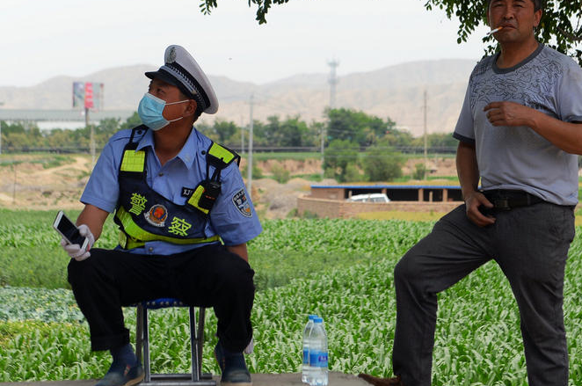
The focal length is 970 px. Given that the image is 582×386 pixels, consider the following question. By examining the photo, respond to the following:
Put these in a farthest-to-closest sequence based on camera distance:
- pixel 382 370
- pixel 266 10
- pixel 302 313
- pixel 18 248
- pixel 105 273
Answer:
pixel 18 248 > pixel 302 313 > pixel 382 370 > pixel 266 10 > pixel 105 273

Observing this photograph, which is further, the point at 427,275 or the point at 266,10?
the point at 266,10

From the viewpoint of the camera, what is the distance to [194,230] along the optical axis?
4.02m

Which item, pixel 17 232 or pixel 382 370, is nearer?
pixel 382 370

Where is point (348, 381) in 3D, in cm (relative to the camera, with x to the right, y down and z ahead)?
(26, 83, 431)

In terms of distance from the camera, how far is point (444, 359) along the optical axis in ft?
25.1

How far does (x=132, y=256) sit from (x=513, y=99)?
5.58ft

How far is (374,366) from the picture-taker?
25.3ft

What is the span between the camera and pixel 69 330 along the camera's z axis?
1114 centimetres

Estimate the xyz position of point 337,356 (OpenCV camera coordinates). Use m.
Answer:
(0.40, 1.40, 8.36)

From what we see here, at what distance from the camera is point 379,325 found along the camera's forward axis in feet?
32.5

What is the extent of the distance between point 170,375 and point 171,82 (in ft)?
4.22

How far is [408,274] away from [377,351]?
14.1 feet

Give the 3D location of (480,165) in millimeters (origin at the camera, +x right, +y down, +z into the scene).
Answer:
(817, -118, 4163)

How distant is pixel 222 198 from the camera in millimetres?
4056

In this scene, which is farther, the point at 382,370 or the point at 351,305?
the point at 351,305

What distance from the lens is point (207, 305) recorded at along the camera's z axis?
13.4 feet

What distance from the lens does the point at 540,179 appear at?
4.00 metres

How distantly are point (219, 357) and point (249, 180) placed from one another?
56023mm

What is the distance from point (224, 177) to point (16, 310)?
10.7 metres

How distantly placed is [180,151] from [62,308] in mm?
10887

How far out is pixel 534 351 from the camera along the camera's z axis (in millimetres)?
4091

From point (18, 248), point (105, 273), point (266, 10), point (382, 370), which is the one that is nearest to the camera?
point (105, 273)
